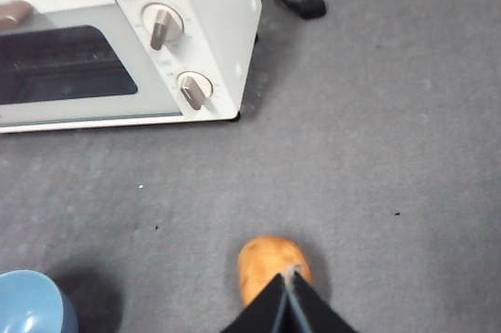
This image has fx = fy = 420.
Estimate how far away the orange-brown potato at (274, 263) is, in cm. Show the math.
Actual span ≈ 5.6 cm
Edges: (239, 275), (302, 254)
Span in pixels = √((302 - 239)² + (275 - 254)²) = 66 px
Distance = focal length · actual span / span in pixels = 420 · 5.6 / 66 = 35.6 cm
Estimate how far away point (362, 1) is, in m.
0.585
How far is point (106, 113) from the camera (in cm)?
49.1
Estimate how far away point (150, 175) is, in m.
0.483
